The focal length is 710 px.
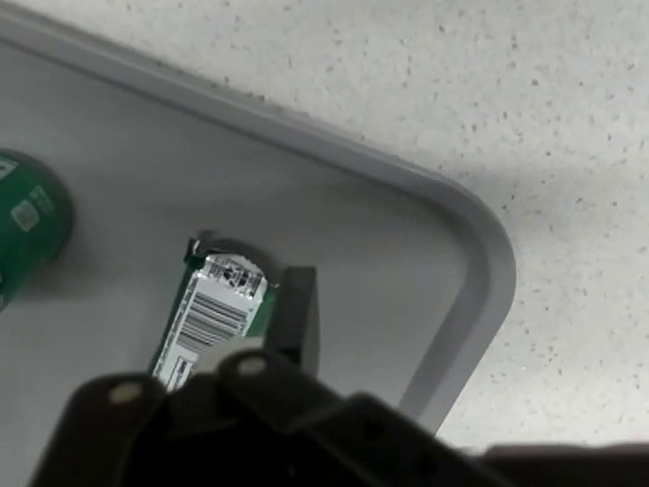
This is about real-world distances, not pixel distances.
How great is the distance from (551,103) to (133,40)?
0.171 metres

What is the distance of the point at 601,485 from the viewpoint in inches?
3.43

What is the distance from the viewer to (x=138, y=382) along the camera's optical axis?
0.111 m

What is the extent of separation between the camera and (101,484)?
0.295ft

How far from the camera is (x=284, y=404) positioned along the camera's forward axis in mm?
104

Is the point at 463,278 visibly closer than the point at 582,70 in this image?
No

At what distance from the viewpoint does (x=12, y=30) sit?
278 millimetres

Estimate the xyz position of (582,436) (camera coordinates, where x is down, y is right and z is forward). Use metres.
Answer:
(0.103, 0.137, 0.375)

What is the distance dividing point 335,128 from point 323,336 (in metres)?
0.111

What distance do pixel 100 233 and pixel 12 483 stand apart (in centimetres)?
20.0

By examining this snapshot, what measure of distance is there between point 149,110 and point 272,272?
0.305 ft

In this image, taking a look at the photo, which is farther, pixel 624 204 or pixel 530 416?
pixel 530 416

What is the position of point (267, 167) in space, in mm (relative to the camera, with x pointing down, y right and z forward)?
(-33, -25, 312)

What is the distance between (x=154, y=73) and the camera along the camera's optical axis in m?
0.279

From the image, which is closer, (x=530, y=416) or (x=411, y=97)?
(x=411, y=97)

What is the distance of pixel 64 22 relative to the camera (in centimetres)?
29.2

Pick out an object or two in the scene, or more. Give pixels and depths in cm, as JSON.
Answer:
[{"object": "barcode label", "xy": [208, 312], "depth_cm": 33.5}]

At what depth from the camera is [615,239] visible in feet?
1.015
